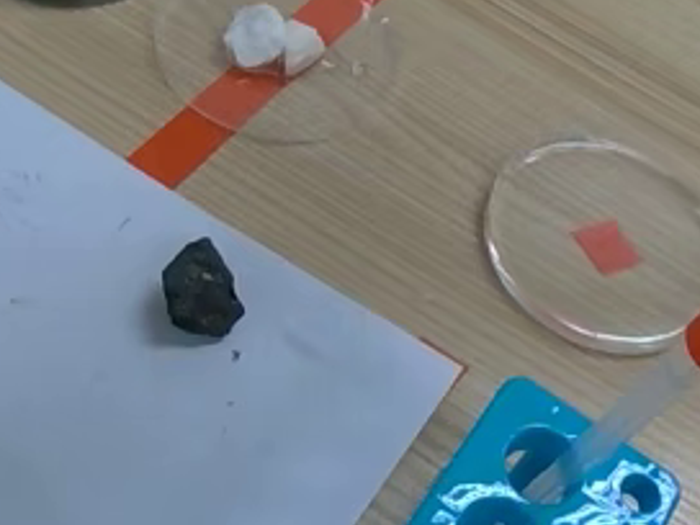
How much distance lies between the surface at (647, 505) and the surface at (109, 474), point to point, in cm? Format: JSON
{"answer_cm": 14.9}
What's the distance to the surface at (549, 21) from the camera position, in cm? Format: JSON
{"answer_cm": 42.7}
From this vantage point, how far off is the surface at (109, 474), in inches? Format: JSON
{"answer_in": 11.3}
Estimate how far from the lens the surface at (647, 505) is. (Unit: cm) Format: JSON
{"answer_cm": 22.8}
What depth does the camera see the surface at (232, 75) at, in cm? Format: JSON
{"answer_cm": 38.2}
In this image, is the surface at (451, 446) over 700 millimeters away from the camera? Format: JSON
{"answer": false}
